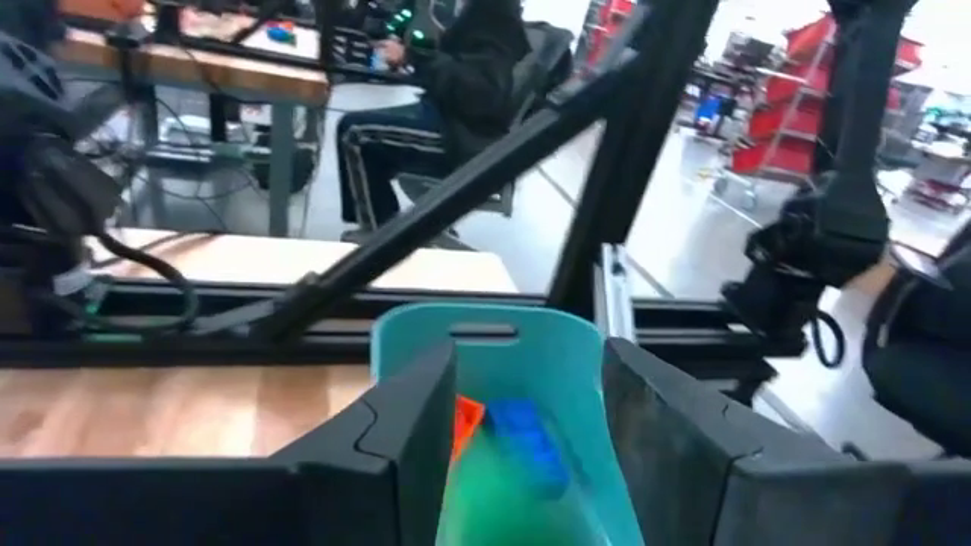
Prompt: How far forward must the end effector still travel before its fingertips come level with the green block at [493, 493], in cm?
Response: Estimated 12.3 cm.

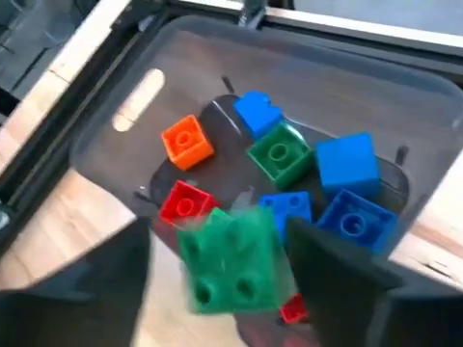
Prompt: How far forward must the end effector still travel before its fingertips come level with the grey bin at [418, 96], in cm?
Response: Estimated 11.9 cm.

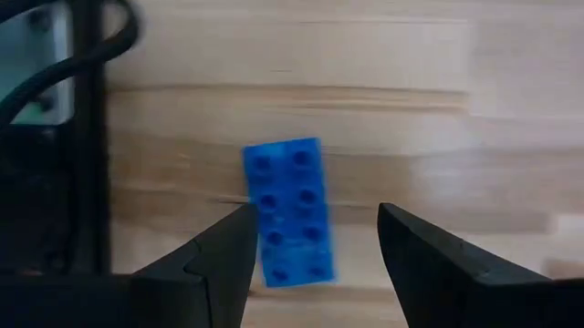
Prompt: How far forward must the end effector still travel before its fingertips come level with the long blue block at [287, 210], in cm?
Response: Estimated 1.8 cm.

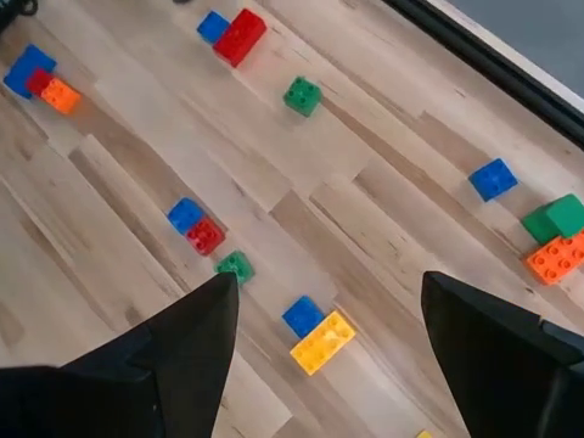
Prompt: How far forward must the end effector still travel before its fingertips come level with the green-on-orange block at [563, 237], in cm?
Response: Estimated 25.1 cm.

